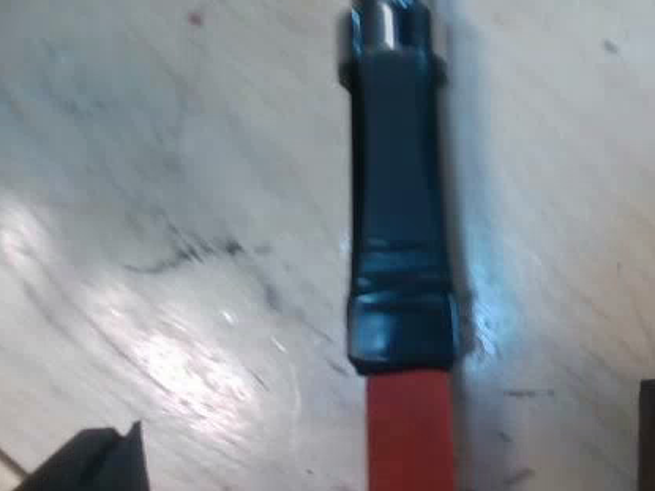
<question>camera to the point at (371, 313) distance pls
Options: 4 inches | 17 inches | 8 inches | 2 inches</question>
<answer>8 inches</answer>
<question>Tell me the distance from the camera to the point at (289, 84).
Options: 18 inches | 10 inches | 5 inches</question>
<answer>10 inches</answer>
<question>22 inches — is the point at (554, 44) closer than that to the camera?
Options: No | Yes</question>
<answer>Yes</answer>
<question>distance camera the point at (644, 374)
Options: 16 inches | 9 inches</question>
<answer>9 inches</answer>
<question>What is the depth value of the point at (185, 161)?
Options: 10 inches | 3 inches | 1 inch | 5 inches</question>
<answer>10 inches</answer>
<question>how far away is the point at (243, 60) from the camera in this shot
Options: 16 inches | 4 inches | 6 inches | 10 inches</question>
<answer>10 inches</answer>
